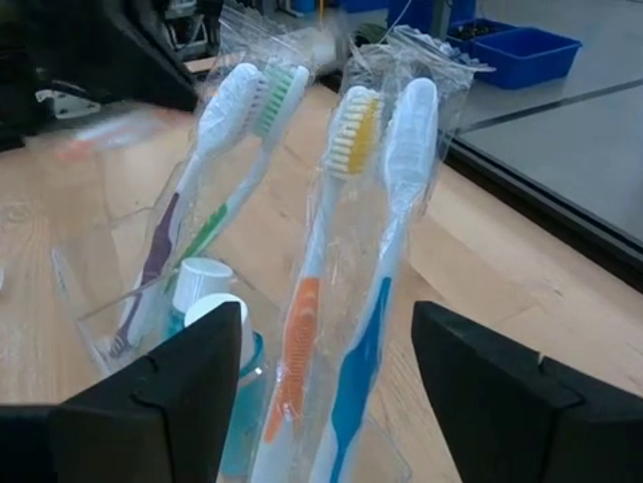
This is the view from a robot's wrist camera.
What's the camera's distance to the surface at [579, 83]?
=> 111 in
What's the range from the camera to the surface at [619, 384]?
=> 9 in
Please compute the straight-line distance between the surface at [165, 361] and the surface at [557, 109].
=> 114 in
